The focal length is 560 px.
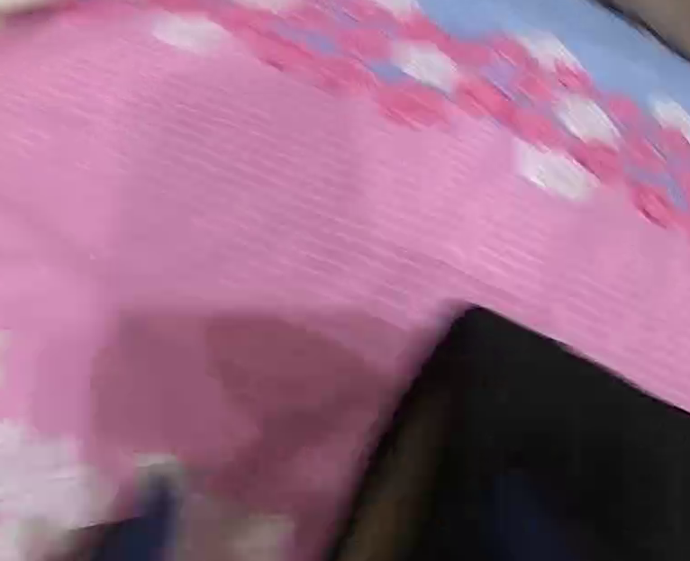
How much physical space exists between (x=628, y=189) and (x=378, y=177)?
0.129m

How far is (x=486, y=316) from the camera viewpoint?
0.605 ft

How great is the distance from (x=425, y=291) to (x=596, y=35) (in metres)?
0.270

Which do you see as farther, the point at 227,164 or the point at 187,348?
the point at 227,164

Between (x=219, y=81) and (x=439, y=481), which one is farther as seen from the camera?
(x=219, y=81)

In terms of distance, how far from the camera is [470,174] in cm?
23.7

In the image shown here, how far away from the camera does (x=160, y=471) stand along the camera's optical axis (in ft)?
0.494

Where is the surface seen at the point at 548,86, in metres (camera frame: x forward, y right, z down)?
(0.288, 0.114, -0.111)

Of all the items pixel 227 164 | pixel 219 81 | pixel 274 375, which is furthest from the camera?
pixel 219 81

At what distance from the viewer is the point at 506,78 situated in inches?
11.21

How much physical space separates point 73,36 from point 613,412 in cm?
32.2

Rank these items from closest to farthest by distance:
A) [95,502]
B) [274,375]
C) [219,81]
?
[95,502] < [274,375] < [219,81]

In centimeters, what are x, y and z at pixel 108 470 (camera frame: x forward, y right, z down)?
(14.8, -7.0, 5.5)

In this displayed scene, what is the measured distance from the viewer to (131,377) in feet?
0.544

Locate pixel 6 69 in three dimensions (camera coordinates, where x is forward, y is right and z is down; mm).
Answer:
(250, -184, -120)

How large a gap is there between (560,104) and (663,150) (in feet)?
0.220

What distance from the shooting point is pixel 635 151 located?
0.885ft

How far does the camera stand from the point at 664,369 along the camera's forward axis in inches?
7.66

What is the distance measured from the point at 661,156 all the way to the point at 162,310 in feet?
0.884

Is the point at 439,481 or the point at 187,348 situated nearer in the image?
the point at 439,481

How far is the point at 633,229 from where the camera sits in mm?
236

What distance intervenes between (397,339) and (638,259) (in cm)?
12.4

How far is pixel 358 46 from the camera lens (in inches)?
11.12
